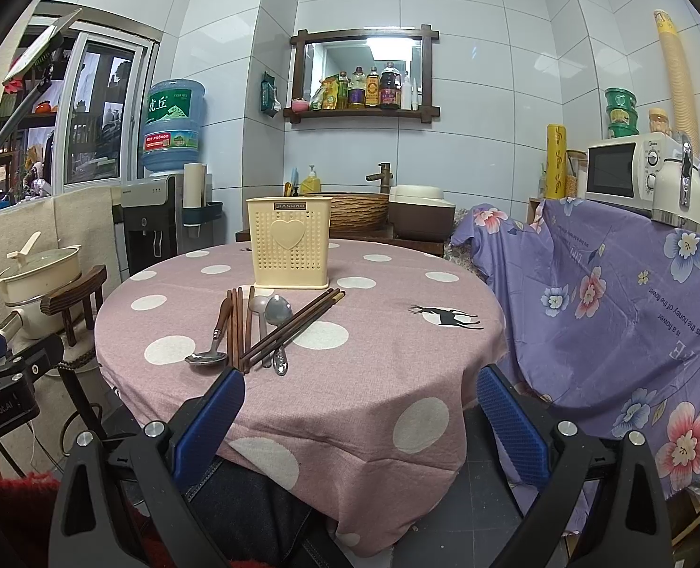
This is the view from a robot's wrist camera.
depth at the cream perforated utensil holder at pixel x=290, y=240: 469 millimeters
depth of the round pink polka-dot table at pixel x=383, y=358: 304 millimeters
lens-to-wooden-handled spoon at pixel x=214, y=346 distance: 304 millimeters
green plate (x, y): No green plate in this image
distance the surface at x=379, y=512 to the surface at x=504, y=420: 290 millimeters
